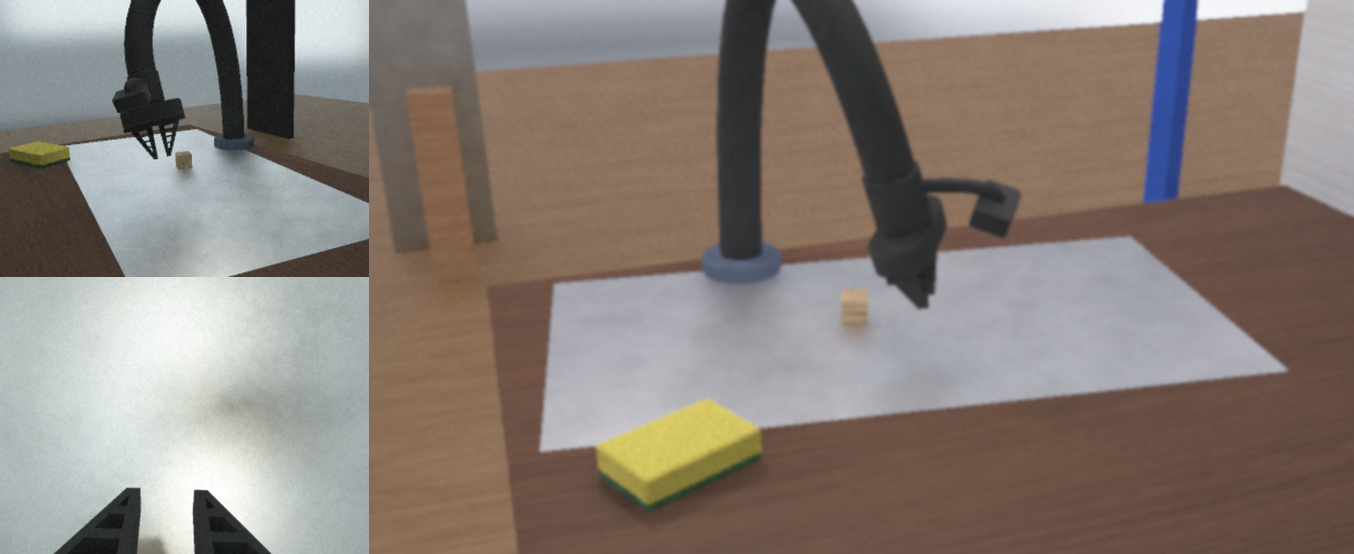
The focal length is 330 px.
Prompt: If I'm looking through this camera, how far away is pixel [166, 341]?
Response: Pixel [166, 341] sits about 144 millimeters away.

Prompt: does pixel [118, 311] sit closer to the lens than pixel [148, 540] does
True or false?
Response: true

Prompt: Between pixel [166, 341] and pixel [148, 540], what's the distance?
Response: Close to 105 millimeters.

